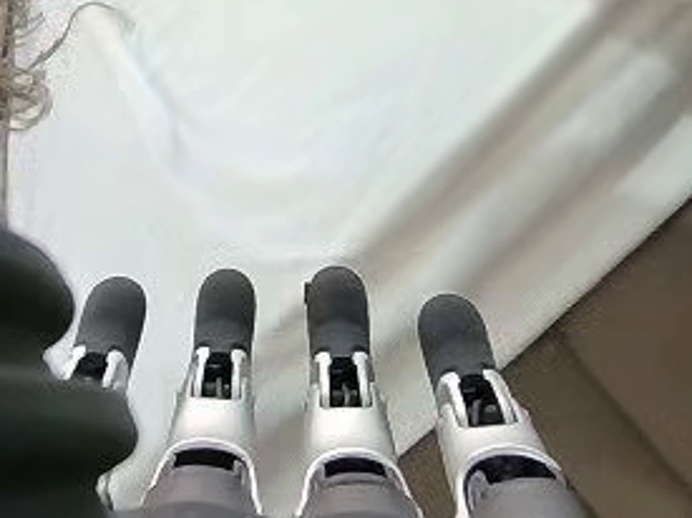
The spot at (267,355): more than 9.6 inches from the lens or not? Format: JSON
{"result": true}
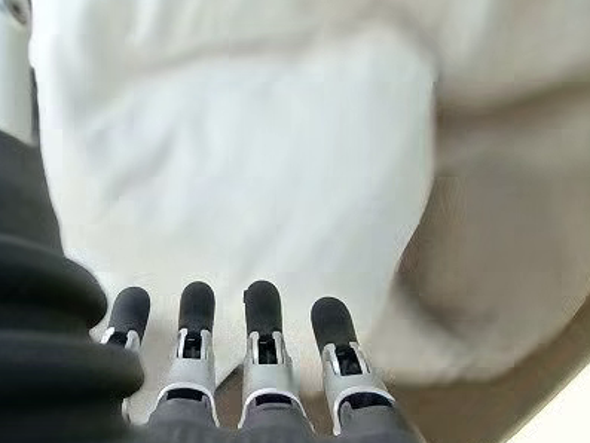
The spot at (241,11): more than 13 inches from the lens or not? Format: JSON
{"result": false}
